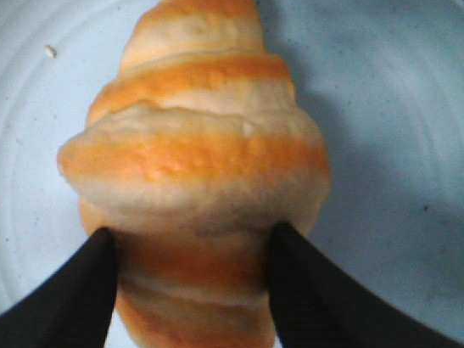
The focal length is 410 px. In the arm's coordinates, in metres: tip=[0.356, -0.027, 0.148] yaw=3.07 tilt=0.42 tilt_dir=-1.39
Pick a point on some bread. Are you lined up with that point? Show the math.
Bread: pixel (196, 163)
Spot straight below the gripper: (198, 258)
Gap right in the image ≈ 0.002 m
Gap up in the image ≈ 0.026 m
Image right, in the arm's axes = (cos(yaw), sin(yaw)) = (cos(3.07), sin(3.07)) = (-0.997, 0.072)
Image up, in the arm's axes = (-sin(yaw), cos(yaw)) = (-0.072, -0.997)
Move = gap right × image right + gap up × image up = 0.002 × (-0.997, 0.072) + 0.026 × (-0.072, -0.997) = (-0.004, -0.026) m
New position = tip + move = (0.356, -0.027) + (-0.004, -0.026) = (0.352, -0.053) m
Length of the move = √((-0.004)² + (-0.026)²) = 0.026 m
Lined up (within 0.02 m)? 0.026 ≥ 0.02, so no
